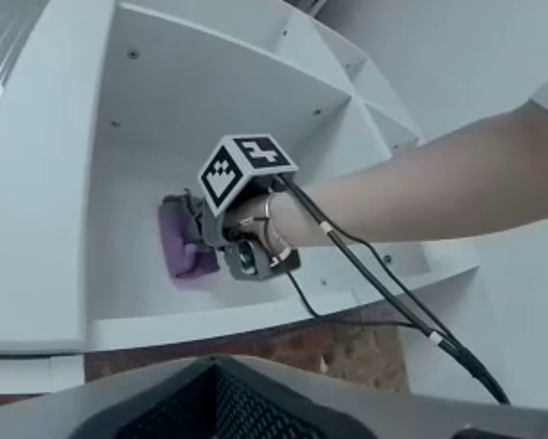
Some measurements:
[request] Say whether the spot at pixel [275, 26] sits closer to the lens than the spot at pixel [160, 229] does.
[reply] Nope.
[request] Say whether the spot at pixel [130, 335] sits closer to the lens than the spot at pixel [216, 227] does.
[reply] Yep.
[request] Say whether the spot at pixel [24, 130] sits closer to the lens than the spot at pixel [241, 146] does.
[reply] Yep.
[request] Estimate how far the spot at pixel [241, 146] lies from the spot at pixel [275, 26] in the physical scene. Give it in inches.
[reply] 19.9
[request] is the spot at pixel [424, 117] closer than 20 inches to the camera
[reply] Nope.
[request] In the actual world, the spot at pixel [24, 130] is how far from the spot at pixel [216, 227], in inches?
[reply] 8.3
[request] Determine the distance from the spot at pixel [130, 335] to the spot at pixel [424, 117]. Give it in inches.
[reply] 45.1
